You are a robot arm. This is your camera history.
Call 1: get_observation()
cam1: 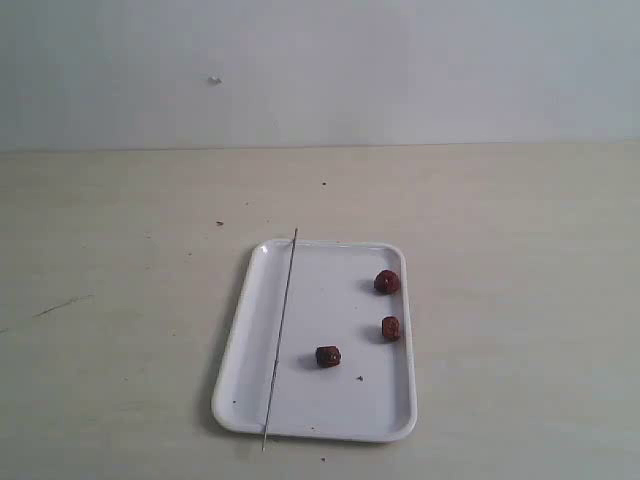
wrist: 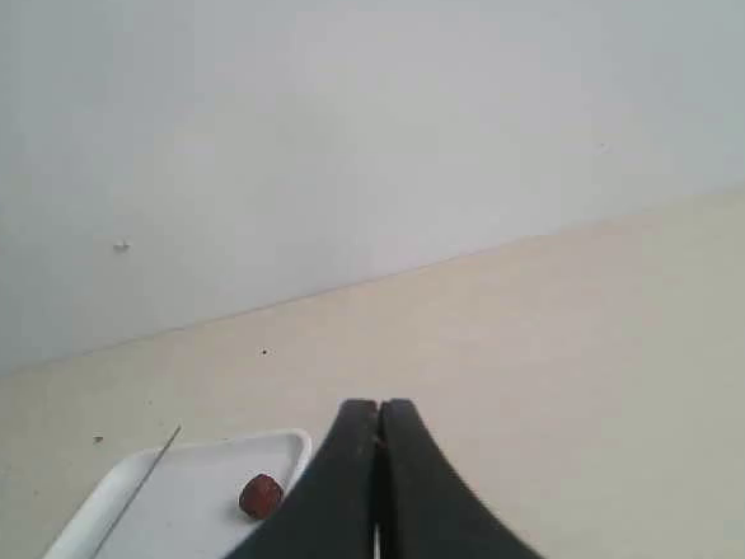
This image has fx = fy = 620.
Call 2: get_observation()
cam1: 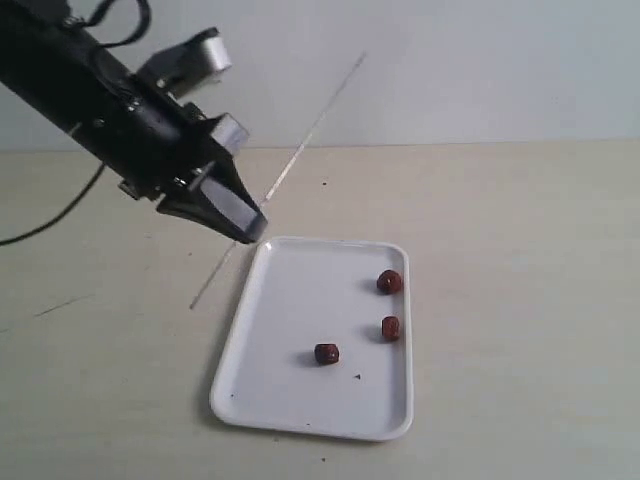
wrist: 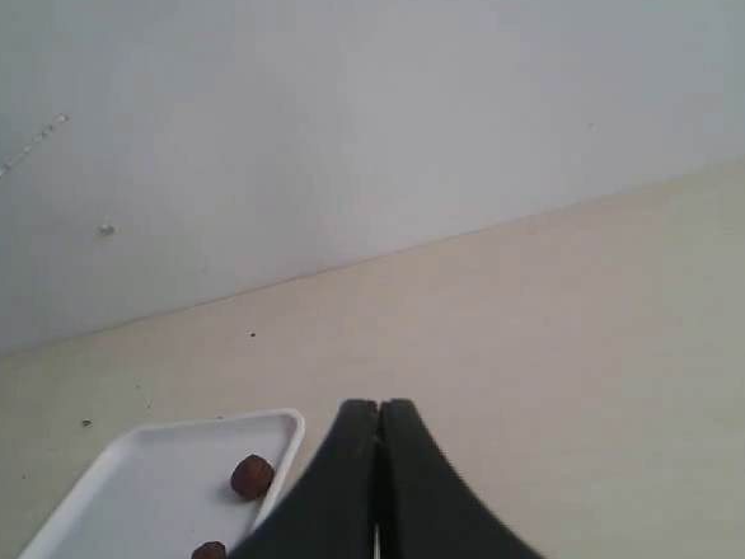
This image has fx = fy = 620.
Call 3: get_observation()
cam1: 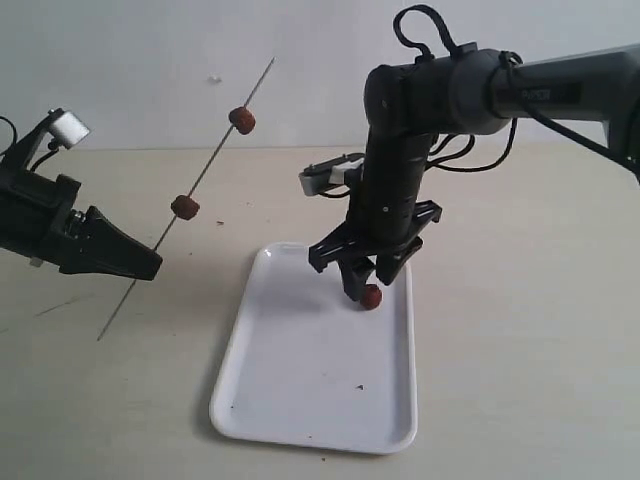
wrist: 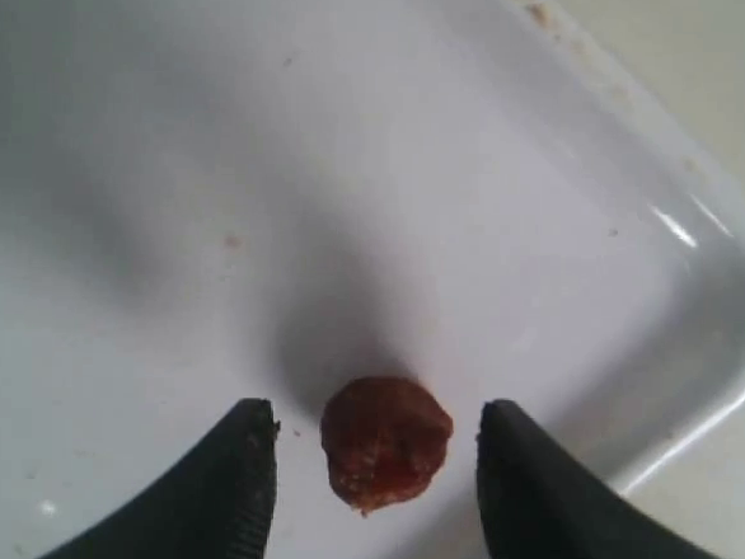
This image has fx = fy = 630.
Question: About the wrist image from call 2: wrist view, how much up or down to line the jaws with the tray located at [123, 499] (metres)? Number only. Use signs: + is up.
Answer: -0.252

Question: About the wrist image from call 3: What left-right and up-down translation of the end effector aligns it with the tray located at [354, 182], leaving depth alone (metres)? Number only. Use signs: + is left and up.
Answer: [0.004, 0.044]

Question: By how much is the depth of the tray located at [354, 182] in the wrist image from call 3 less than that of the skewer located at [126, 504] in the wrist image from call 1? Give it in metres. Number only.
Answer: 0.358

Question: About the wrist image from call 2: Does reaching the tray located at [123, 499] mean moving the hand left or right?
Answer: left

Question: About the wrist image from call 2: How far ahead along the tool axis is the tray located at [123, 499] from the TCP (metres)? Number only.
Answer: 0.283

